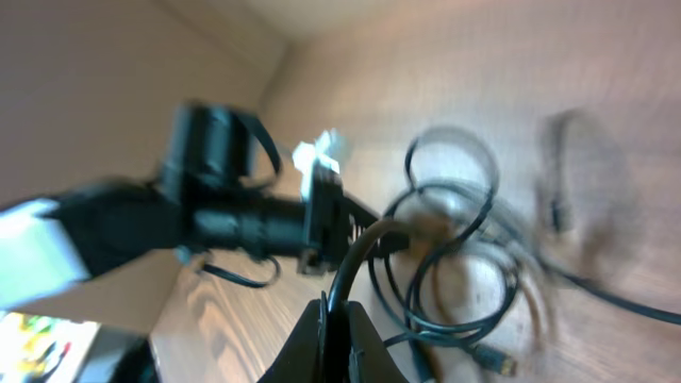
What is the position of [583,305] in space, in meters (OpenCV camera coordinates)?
(0.170, 0.080, 0.235)

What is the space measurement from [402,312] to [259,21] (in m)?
0.742

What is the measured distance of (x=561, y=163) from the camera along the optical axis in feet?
0.923

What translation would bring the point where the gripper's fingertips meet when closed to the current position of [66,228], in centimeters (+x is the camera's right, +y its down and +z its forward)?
(-17.5, -1.1, 12.6)

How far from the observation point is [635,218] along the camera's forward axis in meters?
0.232

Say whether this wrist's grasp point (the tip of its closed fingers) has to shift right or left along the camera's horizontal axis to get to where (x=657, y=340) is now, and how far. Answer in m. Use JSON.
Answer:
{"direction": "right", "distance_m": 0.191}

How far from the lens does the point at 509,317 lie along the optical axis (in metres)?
0.266

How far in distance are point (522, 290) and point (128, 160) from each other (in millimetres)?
741

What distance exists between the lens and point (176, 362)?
65.0 centimetres

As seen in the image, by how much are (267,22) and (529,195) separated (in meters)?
0.724

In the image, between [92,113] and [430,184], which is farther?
[92,113]

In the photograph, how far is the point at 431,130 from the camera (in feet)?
1.307

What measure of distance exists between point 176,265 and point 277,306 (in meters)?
0.425

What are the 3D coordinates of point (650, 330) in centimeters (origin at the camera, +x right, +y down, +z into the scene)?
(19.0, 8.5, 20.8)

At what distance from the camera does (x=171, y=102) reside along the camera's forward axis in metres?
0.734

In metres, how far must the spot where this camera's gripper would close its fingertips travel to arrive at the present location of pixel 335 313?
0.002

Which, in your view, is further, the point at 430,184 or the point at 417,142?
the point at 417,142

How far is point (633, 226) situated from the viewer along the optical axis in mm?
232

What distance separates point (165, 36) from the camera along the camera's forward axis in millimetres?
706

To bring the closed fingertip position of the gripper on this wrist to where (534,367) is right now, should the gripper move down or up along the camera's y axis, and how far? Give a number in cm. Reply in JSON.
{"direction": "down", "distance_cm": 9.1}

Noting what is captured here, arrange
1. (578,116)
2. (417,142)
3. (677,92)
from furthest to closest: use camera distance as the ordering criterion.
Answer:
(417,142)
(578,116)
(677,92)

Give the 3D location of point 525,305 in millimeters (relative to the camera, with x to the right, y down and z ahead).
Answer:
(143, 88, 261)

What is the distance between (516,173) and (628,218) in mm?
88

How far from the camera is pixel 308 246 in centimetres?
27.0

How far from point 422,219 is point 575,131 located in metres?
0.154

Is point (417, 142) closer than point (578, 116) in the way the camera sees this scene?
No

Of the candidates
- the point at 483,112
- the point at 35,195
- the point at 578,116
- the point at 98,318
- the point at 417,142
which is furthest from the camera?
the point at 98,318
